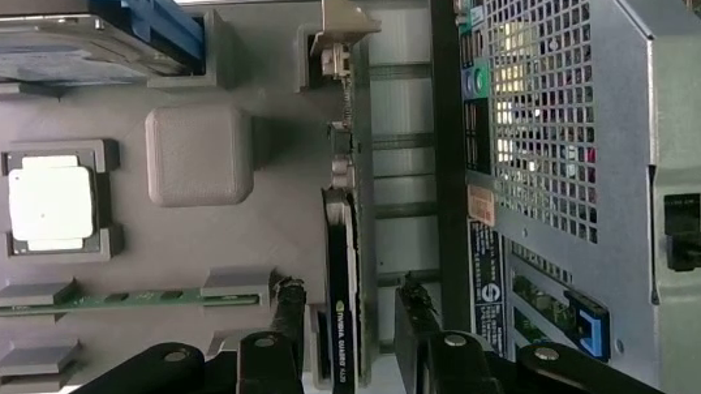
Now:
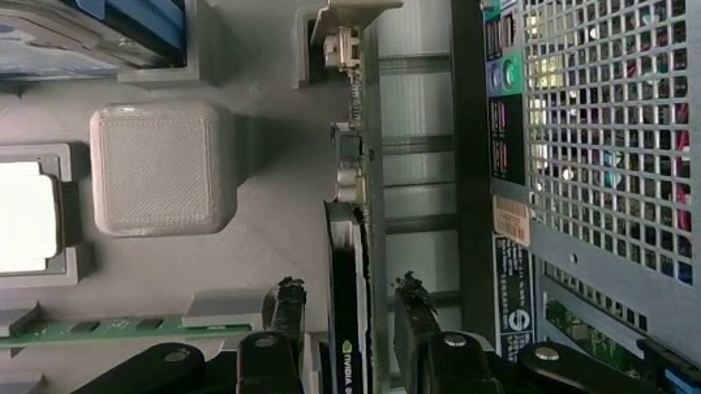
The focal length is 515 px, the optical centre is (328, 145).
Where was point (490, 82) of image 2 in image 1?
[465, 87]
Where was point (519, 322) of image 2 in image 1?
[490, 295]
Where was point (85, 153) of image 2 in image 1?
[115, 148]
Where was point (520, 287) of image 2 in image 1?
[491, 264]
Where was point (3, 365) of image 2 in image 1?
[44, 331]
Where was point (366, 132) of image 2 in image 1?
[356, 129]
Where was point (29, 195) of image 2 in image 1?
[68, 183]
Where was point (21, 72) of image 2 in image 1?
[64, 79]
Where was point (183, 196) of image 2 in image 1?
[215, 175]
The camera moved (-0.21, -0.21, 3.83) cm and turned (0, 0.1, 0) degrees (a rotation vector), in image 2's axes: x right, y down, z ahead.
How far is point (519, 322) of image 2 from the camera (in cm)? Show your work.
Same point in image 1: (490, 295)
Lens distortion: small
With the camera's turn undone = (490, 295) rotated by (0, -0.1, 0) degrees = (489, 295)
Disparity in x = 489 - 519 = -30 px
Pixels from centre = 489 - 328 = 161 px
Depth = (focal length * move right - pixels from centre * move ahead) / disparity = (515 * (-0.21) - 161 * 3.83) / (-30) = (-108.15 - 616.63) / (-30) = -724.78 / (-30) = 24.2 cm
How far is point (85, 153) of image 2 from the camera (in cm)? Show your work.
Same point in image 1: (115, 148)
Lens distortion: small
With the camera's turn undone = (115, 148) rotated by (0, -0.1, 0) degrees = (114, 148)
Disparity in x = 114 - 85 = 29 px
Pixels from centre = 114 - 328 = -214 px
Depth = (focal length * move right - pixels from centre * move ahead) / disparity = (515 * (-0.21) - (-214) * 3.83) / 29 = (-108.15 - (-819.62)) / 29 = 711.47 / 29 = 24.5 cm
